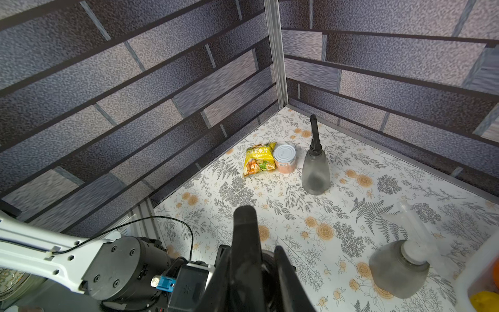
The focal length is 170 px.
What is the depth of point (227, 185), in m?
0.634
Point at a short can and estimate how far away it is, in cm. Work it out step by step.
Pixel: (284, 159)
Edge pixels: (274, 158), (296, 158)
Span in pixels = 296 - 274 = 22 px
Physical span ≈ 7.1 cm
Distance from the camera = focal length × physical span / span in pixels = 170 × 7.1 / 22 = 54.9 cm
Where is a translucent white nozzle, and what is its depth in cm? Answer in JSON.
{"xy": [411, 221], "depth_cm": 25.5}
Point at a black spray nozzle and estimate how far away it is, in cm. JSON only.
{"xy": [315, 136], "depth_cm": 41.9}
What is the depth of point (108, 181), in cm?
56.9
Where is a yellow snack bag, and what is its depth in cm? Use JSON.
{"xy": [257, 159], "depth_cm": 62.0}
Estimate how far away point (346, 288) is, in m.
0.384
